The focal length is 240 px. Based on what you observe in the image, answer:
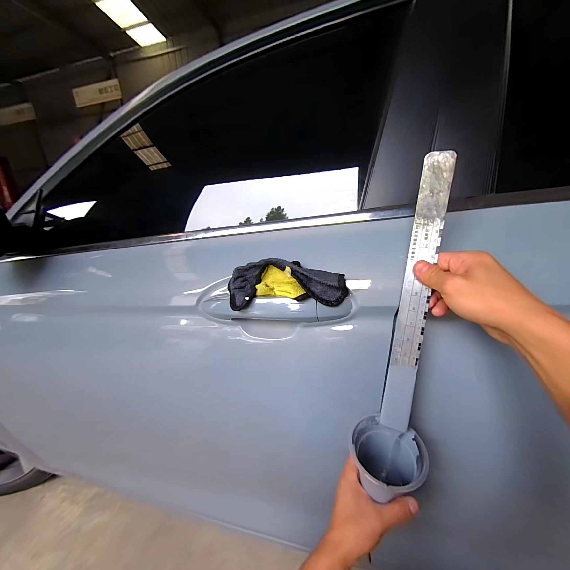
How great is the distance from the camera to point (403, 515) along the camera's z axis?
0.297 meters

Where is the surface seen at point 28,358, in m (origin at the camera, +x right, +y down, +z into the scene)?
(-0.953, 0.272, 0.889)

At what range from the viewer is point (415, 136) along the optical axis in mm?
371

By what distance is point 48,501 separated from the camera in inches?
36.13

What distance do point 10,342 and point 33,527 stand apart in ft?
2.203

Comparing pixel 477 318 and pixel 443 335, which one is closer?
pixel 477 318

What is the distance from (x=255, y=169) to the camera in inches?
44.38

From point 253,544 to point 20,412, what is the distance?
98.6cm

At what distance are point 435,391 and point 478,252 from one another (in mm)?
208

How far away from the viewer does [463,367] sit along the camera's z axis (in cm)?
32.6

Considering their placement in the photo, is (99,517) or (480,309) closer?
(480,309)

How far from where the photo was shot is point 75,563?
754mm

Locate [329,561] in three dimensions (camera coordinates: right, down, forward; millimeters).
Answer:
(53, 334, 289)

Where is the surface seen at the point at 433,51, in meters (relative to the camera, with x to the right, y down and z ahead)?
(0.236, -0.371, 0.380)

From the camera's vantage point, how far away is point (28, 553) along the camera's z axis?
77.6cm

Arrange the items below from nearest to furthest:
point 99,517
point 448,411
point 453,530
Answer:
point 448,411 → point 453,530 → point 99,517

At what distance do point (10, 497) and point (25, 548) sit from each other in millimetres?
277

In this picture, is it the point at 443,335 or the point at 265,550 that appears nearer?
the point at 443,335

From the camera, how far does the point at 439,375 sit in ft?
1.116

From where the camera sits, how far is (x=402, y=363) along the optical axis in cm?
30.9

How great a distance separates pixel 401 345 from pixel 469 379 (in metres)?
0.114

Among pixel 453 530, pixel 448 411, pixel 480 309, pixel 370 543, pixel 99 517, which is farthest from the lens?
pixel 99 517

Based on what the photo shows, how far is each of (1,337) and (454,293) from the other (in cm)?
120.9
